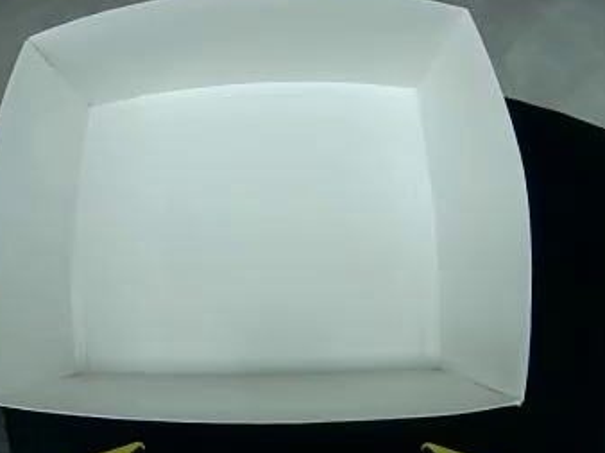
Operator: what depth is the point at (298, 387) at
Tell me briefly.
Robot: Along the camera's viewing axis, the point at (298, 387) is 27 centimeters out.
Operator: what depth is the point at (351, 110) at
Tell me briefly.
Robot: Along the camera's viewing axis, the point at (351, 110) is 38 centimeters out.
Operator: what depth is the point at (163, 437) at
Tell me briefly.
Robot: Along the camera's viewing axis, the point at (163, 437) is 31 centimeters out.
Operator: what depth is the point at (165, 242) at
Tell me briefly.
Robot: Along the camera's viewing axis, the point at (165, 242) is 35 centimeters out.
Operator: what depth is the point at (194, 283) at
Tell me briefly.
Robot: Along the camera's viewing axis, the point at (194, 283) is 34 centimeters out.
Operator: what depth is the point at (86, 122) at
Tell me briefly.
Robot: Along the camera's viewing axis, the point at (86, 122) is 37 centimeters out.
